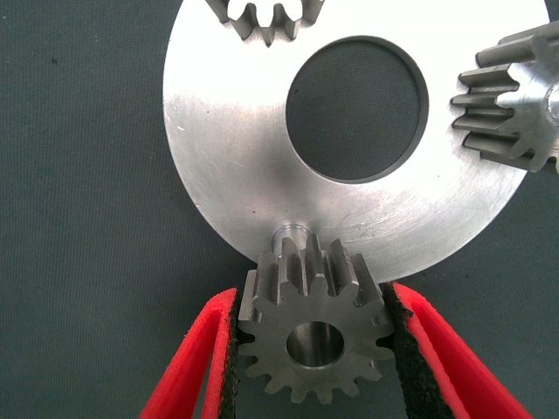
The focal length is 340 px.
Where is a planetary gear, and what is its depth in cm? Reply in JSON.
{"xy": [313, 312], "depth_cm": 8.3}
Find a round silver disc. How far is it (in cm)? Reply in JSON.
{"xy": [408, 216], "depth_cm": 13.1}
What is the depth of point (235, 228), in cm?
13.3
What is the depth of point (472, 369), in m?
0.07
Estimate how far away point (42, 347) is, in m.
0.15
